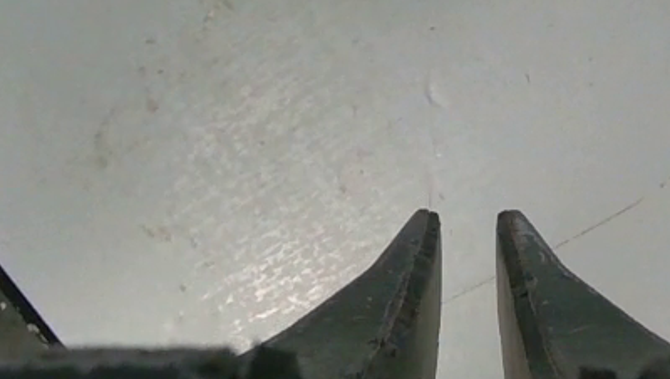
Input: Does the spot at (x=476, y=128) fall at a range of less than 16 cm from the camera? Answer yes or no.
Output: no
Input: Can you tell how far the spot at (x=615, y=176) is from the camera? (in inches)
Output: 8.2 in
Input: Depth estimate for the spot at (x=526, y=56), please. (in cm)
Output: 20.6 cm
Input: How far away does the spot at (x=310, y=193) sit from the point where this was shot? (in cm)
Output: 26.8 cm
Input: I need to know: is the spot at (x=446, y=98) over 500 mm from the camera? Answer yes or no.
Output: no
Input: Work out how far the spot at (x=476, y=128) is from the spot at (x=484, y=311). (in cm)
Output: 7.0 cm
